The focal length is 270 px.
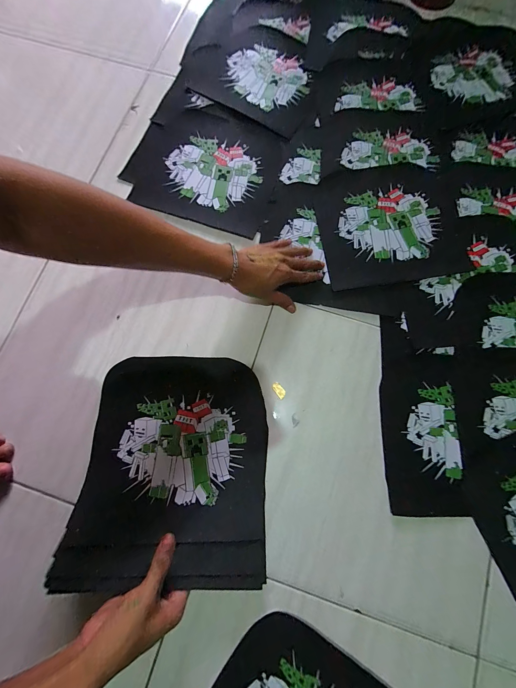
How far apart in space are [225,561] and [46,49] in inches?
41.90

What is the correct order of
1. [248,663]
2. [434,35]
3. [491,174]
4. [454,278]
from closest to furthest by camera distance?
1. [248,663]
2. [454,278]
3. [491,174]
4. [434,35]

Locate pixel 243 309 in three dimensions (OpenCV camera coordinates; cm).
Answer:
(-2.4, -5.8, 45.5)

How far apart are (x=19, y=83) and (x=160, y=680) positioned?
45.72 inches

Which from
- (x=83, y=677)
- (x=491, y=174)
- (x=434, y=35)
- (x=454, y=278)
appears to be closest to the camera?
(x=83, y=677)

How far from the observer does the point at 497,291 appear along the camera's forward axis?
0.447 meters

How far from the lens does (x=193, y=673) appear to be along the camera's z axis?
1.155 ft

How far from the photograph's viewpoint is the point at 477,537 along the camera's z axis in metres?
0.371

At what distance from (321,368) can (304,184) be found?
344 millimetres

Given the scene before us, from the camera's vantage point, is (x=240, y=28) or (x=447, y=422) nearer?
(x=447, y=422)

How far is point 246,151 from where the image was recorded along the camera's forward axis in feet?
1.709

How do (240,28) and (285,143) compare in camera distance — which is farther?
(240,28)

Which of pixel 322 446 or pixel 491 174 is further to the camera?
pixel 491 174

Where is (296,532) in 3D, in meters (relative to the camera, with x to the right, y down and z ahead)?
(0.055, 0.269, 0.385)

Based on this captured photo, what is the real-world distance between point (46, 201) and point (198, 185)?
352mm

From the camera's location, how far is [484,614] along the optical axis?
35.3 centimetres

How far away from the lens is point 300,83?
556 millimetres

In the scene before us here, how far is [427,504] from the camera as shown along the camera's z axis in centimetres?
38.8

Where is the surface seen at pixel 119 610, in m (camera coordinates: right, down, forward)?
(-0.141, 0.271, 0.275)

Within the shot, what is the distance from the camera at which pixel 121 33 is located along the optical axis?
60.2 cm

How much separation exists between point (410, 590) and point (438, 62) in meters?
0.945

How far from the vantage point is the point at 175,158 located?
52.0 centimetres

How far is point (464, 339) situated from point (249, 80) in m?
0.655
